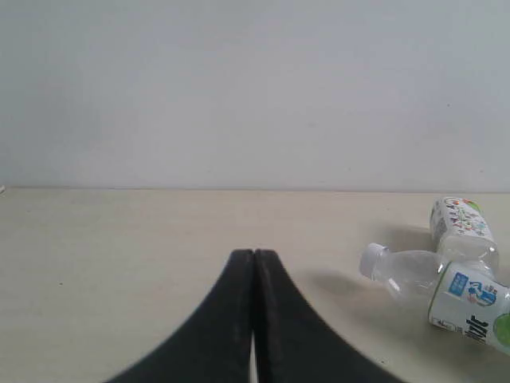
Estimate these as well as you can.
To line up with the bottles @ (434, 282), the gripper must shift right.
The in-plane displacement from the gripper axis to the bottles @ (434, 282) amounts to 17.5 centimeters to the right and 16.3 centimeters down.
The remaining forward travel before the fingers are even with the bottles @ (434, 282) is 22.3 centimeters.
